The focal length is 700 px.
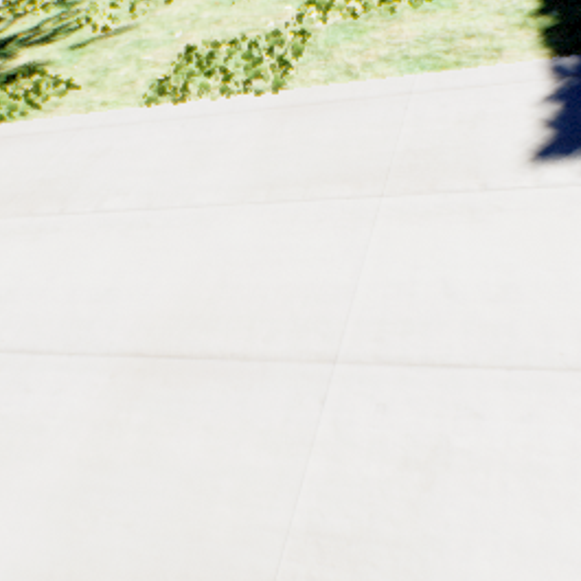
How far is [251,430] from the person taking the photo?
2940 millimetres

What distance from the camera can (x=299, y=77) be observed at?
5.57m

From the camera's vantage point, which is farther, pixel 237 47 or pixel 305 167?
pixel 237 47

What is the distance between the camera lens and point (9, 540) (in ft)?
9.32

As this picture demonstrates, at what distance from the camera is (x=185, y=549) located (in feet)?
8.59

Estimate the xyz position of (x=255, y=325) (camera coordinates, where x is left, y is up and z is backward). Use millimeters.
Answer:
(169, -149, -3412)

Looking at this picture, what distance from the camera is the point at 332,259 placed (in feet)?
12.0

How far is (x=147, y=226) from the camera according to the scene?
14.3 feet

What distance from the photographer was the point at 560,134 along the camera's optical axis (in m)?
3.98

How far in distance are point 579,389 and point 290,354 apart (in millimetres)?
1205

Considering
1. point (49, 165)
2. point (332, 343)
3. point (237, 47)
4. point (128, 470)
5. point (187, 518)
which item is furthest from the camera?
point (237, 47)

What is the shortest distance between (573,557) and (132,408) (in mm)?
1857

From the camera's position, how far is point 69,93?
6.67 m

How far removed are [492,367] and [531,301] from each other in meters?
0.41

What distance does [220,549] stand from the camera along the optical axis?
2.58 meters

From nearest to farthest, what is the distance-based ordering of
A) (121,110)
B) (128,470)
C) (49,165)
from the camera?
(128,470), (49,165), (121,110)

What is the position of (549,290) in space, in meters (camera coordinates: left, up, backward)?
(-1.13, 0.02, -3.10)

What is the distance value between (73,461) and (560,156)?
9.55 ft

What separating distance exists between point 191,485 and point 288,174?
2217mm

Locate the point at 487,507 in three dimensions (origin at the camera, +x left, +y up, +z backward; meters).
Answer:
(-0.66, -0.71, -2.44)

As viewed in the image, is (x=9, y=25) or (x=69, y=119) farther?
(x=9, y=25)

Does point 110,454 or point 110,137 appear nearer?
point 110,454

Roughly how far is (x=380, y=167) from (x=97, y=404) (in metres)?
2.11
